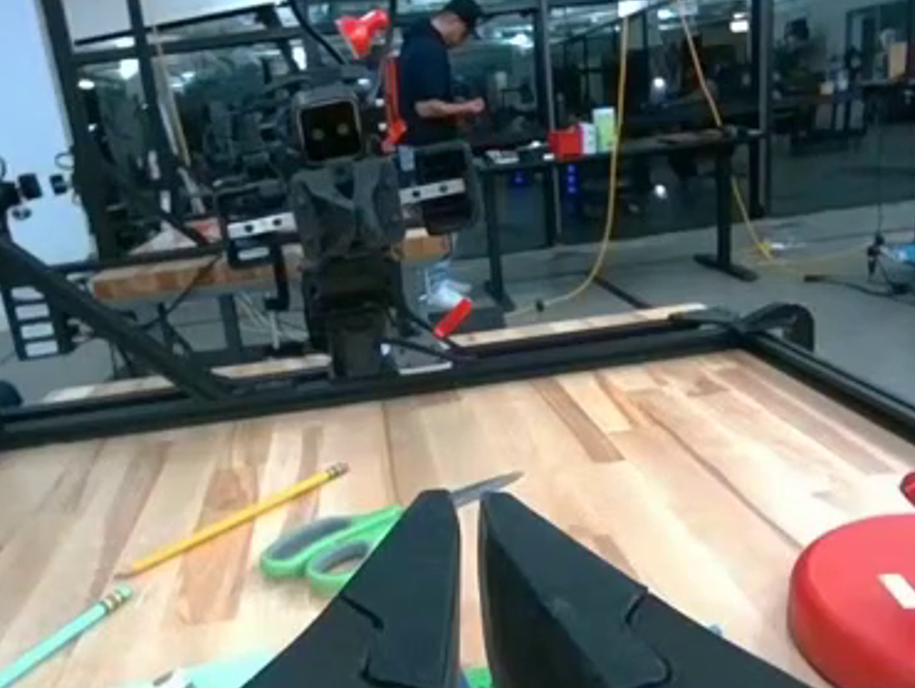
Reading the camera's view from left to right, is the gripper reached before the teal pen seen at (110, 602)?
=> no
Suppose a hand passes sideways just in front of the lens, blocking the green-handled scissors seen at (320, 553) earlier than the teal pen seen at (110, 602). From which side, right or left, did it enter?
=> right
